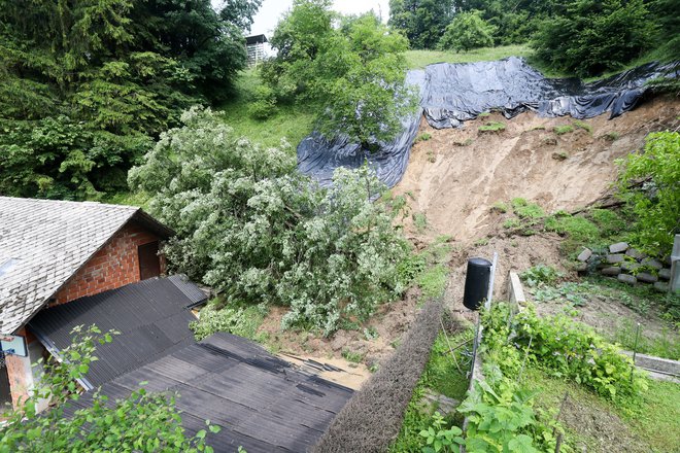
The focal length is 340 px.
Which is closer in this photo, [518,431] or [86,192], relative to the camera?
[518,431]

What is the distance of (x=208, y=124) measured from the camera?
1120cm

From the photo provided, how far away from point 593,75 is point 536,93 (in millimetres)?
2946

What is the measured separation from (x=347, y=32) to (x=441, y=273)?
13.5m

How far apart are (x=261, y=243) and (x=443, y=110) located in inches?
457

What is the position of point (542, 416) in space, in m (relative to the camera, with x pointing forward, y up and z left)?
(3.50, -1.93, -2.06)

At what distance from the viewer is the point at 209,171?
9.98 metres

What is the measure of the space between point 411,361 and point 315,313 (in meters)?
3.48

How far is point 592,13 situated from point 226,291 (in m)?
20.8

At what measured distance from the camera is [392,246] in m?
8.60

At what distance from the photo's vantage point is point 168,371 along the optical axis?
6160 mm

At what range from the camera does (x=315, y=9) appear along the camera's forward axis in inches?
664

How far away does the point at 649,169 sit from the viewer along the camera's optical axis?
630 centimetres

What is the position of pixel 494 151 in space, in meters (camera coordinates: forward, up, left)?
(13.83, 3.00, -6.19)

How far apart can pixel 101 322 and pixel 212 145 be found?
5.59 metres

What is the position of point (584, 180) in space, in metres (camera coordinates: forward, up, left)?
(11.09, 1.48, -7.88)

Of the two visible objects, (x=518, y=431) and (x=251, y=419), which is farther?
(x=251, y=419)

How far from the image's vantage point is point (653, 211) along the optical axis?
21.0 feet

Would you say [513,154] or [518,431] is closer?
[518,431]

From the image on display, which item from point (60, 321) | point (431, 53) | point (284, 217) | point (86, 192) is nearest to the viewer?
point (60, 321)

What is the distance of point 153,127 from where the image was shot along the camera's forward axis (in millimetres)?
17672

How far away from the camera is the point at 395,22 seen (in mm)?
34750

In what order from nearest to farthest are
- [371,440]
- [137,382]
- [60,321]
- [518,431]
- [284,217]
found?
[518,431] < [371,440] < [137,382] < [60,321] < [284,217]
